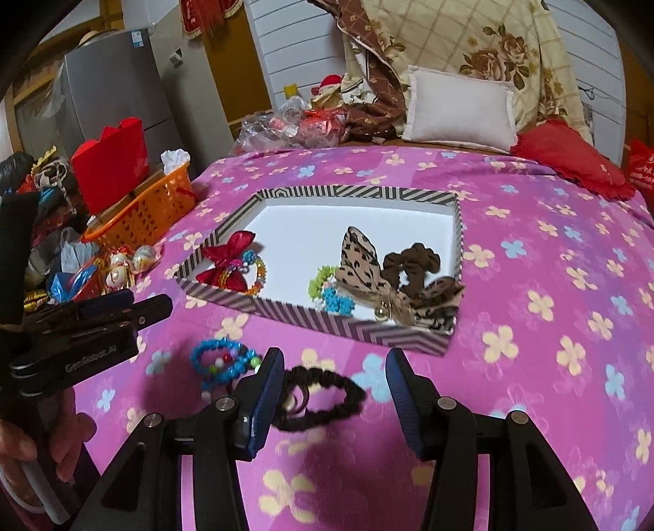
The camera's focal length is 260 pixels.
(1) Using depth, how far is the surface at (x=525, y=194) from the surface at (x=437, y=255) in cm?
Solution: Close to 29.9 cm.
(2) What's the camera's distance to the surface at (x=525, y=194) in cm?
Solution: 35.5 cm.
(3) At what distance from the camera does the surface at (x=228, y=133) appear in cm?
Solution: Estimated at 133.1 cm.
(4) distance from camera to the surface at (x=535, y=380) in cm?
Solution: Its depth is about 14.2 cm.
